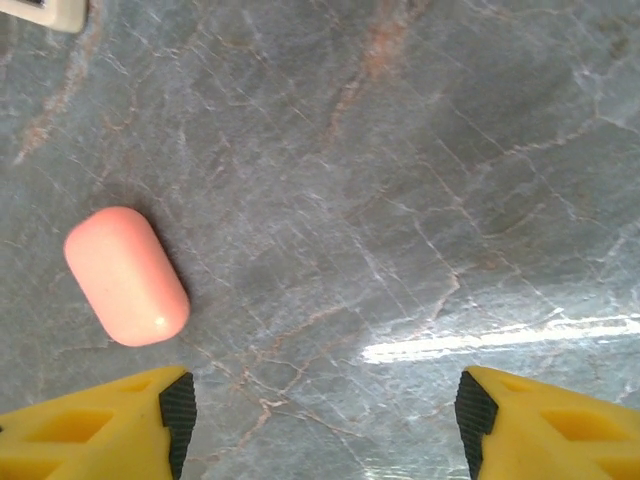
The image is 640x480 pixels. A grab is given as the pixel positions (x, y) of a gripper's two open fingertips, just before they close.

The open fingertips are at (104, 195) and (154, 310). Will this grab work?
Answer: No

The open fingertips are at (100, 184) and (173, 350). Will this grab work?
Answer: Yes

